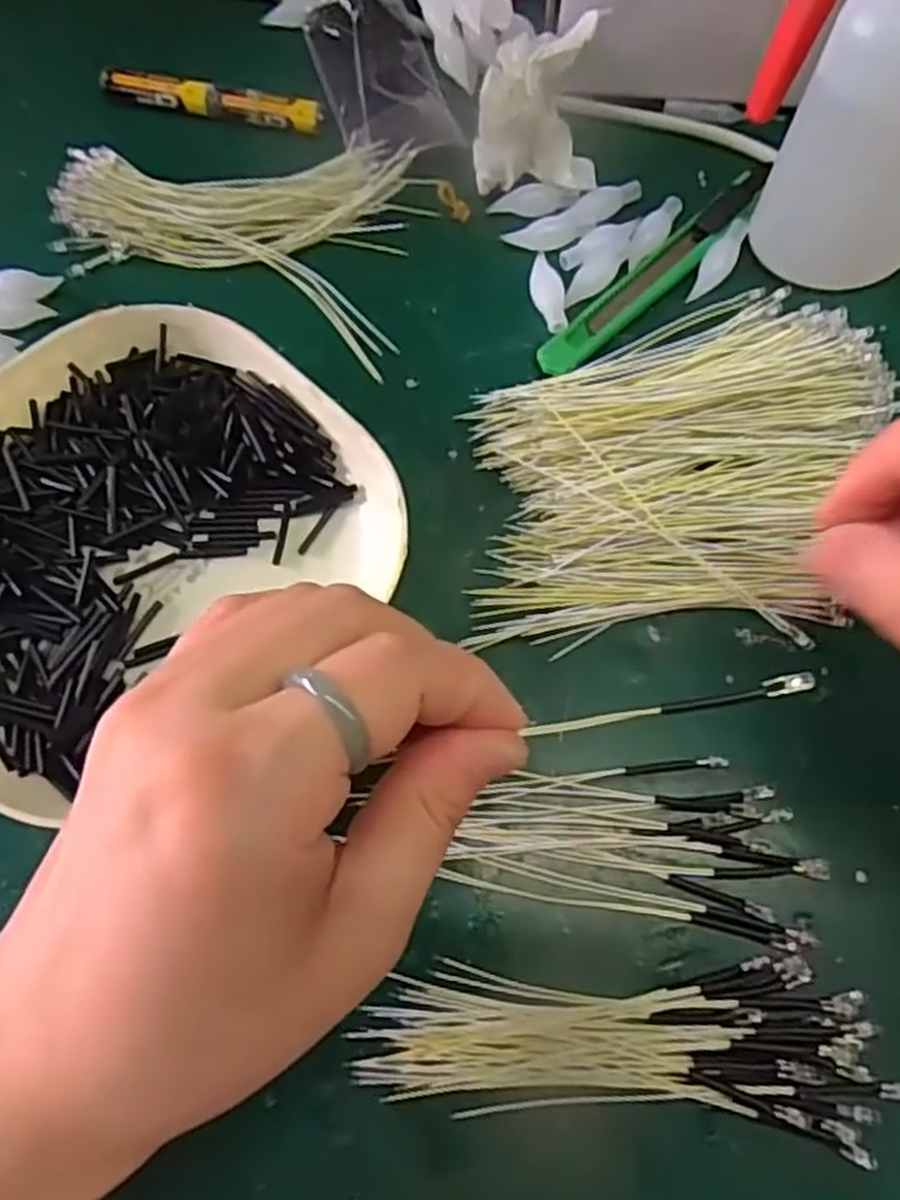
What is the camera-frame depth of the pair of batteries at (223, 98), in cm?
30.1
